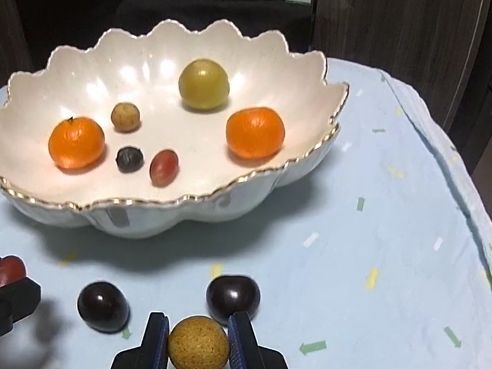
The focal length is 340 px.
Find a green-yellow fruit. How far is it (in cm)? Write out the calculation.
Pixel: (204, 84)
Opposite edges: (178, 88), (229, 82)
Apparent span = √((229 - 178)² + (88 - 82)²) = 51 px
True span ≈ 4.5 cm
Depth = focal length × true span / apparent span = 340 × 4.5 / 51 = 30.0 cm
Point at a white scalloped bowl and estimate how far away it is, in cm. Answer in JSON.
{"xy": [137, 214], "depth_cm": 15.2}
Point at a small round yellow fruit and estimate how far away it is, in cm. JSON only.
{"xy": [198, 345], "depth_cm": 10.3}
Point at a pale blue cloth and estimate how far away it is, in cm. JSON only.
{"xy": [385, 269], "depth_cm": 18.6}
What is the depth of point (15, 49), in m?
0.595
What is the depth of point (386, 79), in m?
0.330
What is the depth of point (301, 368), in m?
0.155
